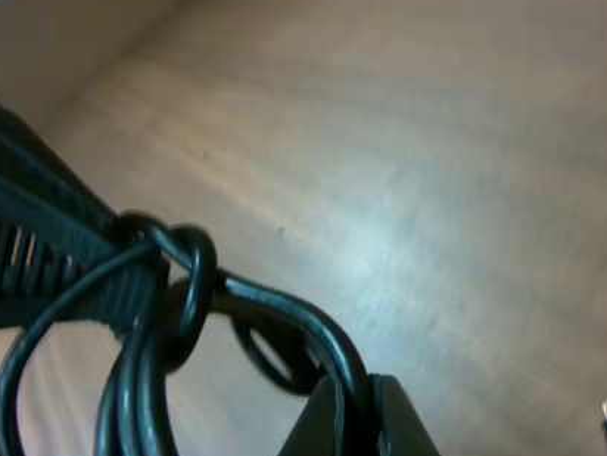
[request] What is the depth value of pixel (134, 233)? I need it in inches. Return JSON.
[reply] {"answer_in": 6.0}
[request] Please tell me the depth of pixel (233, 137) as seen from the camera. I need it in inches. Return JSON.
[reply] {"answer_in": 20.4}
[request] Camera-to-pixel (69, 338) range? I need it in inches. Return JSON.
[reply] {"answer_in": 18.1}
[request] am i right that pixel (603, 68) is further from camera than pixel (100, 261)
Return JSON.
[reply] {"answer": true}
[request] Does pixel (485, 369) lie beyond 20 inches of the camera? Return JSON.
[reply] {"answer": false}
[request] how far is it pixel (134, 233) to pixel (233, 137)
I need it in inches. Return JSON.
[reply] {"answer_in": 14.9}
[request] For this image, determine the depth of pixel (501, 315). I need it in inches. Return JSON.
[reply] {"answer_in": 10.9}
